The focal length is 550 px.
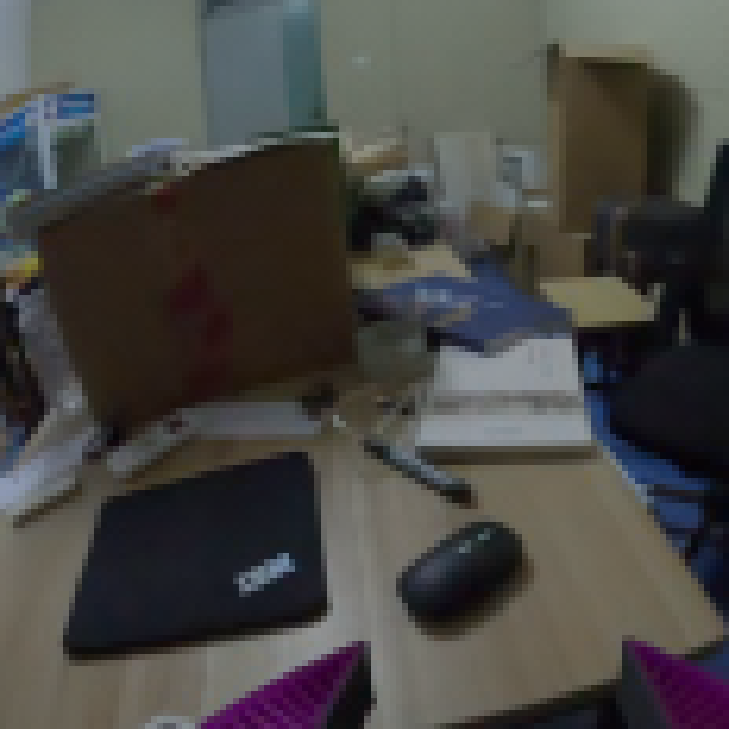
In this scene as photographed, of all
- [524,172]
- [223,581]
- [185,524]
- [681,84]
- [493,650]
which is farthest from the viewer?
[524,172]

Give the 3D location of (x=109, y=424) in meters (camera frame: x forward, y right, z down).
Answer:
(0.734, -0.375, 0.072)

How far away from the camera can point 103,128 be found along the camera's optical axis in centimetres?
353.1

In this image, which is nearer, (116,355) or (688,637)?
(688,637)

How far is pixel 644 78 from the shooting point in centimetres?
173.7

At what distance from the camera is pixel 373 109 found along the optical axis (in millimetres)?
3537

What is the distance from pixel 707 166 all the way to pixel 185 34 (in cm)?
351.7

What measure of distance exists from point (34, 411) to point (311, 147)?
8.803 feet

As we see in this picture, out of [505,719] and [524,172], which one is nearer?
[505,719]

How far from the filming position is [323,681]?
127 millimetres

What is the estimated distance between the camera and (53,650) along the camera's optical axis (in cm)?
38.5

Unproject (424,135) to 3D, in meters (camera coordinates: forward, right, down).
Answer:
(3.601, 0.344, -1.611)

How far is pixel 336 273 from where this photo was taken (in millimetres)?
711

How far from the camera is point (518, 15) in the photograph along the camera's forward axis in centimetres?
320.0

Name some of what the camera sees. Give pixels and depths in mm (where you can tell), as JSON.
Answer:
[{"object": "book", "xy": [499, 392], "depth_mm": 587}, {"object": "brown cardboard box", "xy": [191, 279], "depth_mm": 676}, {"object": "dark computer mouse", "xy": [461, 568], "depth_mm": 357}, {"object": "wooden desk", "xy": [380, 656]}]

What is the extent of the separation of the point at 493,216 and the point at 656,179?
1.018 metres

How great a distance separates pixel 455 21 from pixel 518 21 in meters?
0.438

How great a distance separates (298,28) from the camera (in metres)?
3.310
